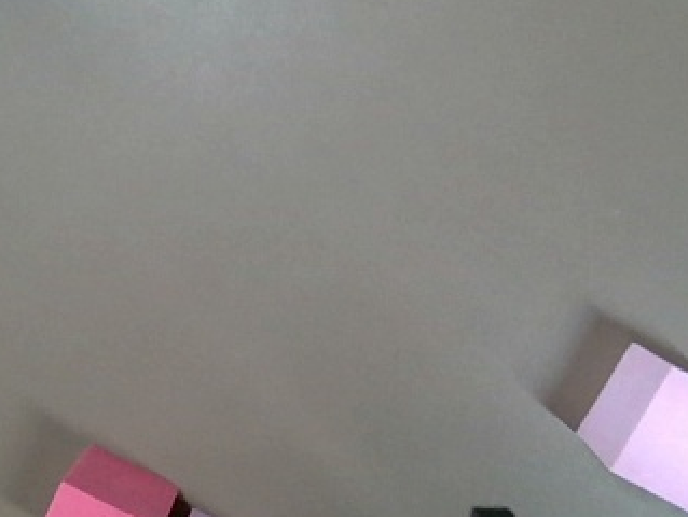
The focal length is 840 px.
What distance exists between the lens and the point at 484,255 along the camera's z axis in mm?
490

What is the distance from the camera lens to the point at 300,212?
484 millimetres

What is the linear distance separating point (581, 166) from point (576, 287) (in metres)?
0.069

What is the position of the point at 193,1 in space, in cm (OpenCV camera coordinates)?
(-8.7, -14.8, 46.9)

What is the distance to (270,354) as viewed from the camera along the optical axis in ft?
1.615

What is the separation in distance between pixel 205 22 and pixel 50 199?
0.451 feet

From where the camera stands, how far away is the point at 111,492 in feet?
1.484

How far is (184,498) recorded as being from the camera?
500 mm

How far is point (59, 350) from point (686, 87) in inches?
15.46

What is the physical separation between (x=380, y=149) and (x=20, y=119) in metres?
0.211

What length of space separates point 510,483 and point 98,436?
0.808 ft

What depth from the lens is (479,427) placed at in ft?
1.641

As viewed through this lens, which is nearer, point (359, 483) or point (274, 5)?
point (274, 5)

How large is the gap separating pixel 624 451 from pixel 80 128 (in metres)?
0.345

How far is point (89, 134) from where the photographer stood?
1.560 ft

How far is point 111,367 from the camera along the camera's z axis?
1.609 feet

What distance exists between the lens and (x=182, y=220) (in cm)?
48.3

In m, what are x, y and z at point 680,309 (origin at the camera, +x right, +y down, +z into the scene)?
(0.192, 0.029, 0.496)

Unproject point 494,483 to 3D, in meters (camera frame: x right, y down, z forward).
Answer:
(0.088, 0.132, 0.504)
